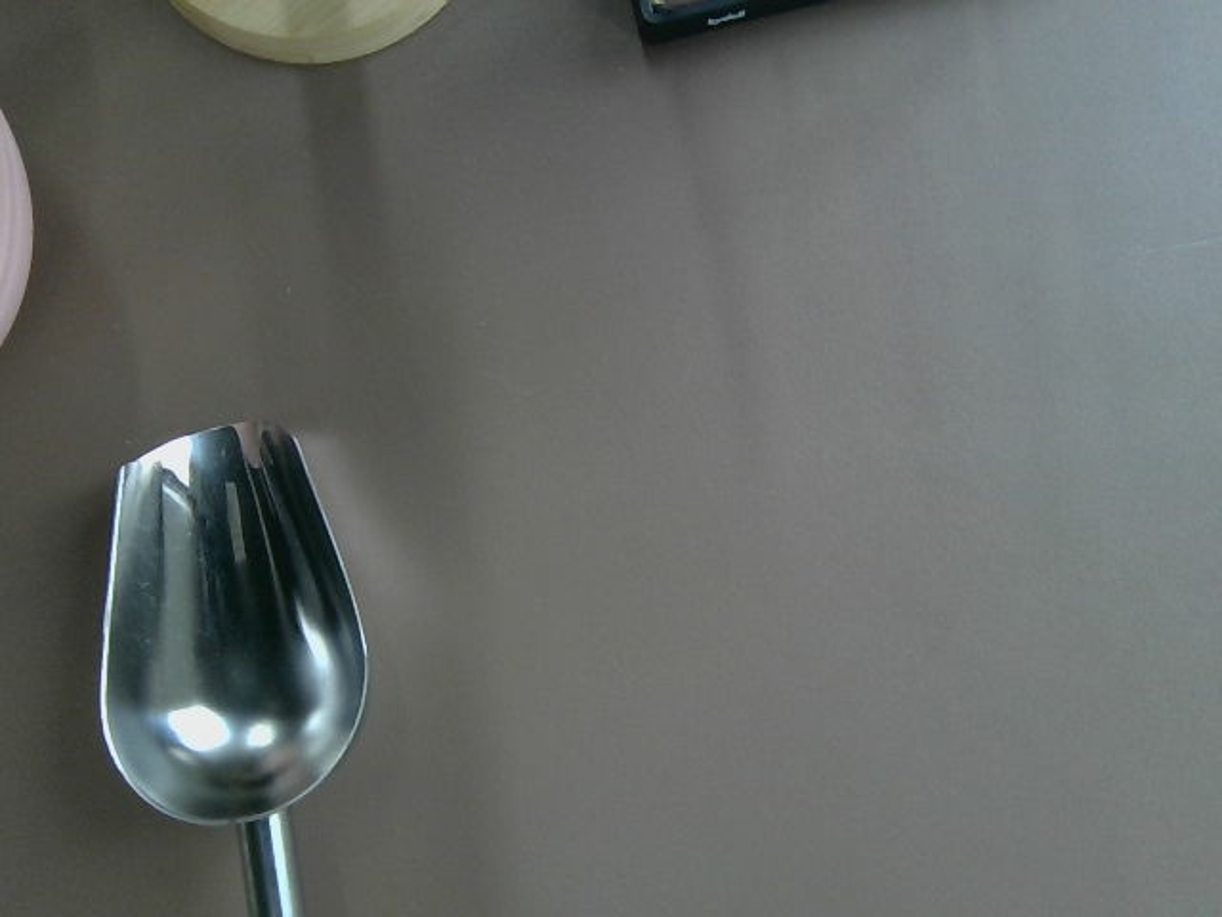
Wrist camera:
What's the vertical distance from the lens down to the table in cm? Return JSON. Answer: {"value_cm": 35.6}
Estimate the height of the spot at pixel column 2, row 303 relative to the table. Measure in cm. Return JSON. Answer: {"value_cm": 4.9}
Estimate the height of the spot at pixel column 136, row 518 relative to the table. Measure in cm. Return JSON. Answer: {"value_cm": 2.0}
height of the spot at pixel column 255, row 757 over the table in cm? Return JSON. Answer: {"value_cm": 3.1}
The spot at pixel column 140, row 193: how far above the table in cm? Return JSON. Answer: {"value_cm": 0.0}
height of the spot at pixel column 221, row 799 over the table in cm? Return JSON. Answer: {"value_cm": 3.8}
